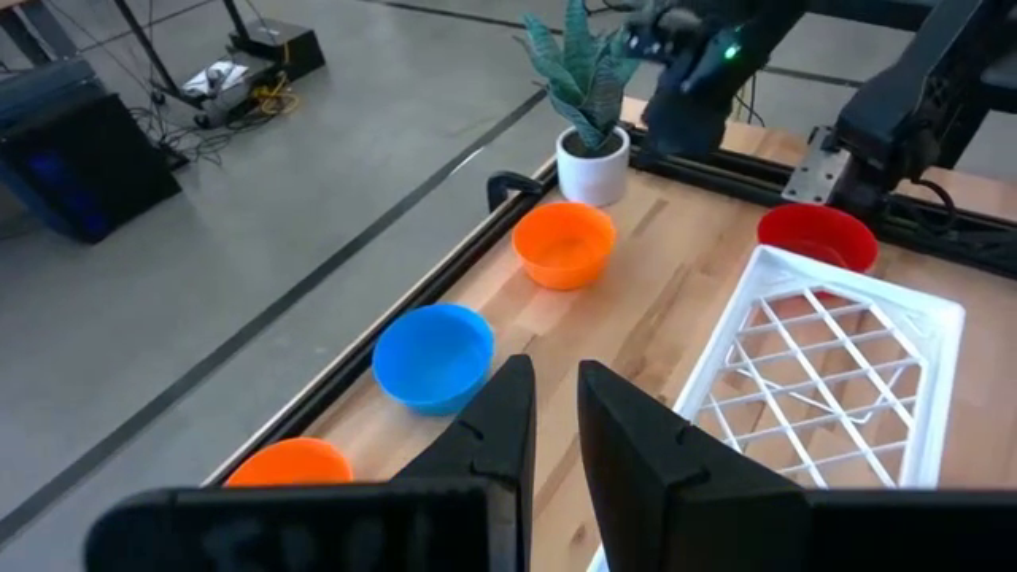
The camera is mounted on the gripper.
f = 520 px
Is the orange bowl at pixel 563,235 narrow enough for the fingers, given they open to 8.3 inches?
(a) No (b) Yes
(b) Yes
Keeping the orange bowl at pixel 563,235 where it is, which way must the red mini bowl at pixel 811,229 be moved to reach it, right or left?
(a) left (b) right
(a) left
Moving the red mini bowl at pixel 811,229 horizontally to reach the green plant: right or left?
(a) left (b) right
(a) left
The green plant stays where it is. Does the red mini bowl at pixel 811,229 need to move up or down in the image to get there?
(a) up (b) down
(a) up
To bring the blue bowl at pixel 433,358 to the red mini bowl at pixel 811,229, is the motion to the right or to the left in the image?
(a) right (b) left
(a) right
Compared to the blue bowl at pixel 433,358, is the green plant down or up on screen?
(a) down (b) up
(b) up
